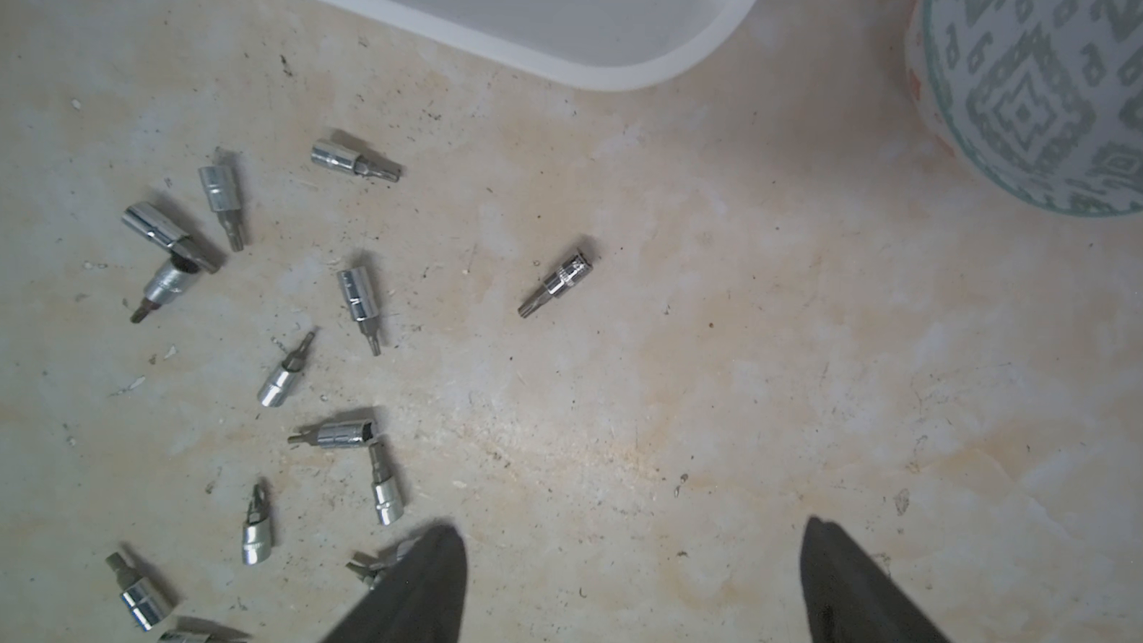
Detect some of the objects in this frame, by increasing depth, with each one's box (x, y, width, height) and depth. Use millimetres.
silver metal screwdriver bit: [310, 139, 90, 43], 199 mm
silver metal screwdriver bit: [199, 165, 45, 87], 201 mm
silver metal screwdriver bit: [122, 202, 97, 71], 205 mm
silver metal screwdriver bit: [518, 251, 74, 67], 205 mm
silver metal screwdriver bit: [338, 266, 43, 90], 206 mm
silver metal screwdriver bit: [130, 252, 70, 72], 207 mm
silver metal screwdriver bit: [257, 330, 59, 77], 213 mm
silver metal screwdriver bit: [287, 418, 89, 31], 214 mm
silver metal screwdriver bit: [368, 439, 36, 87], 222 mm
silver metal screwdriver bit: [241, 483, 31, 83], 224 mm
silver metal screwdriver bit: [106, 553, 67, 78], 228 mm

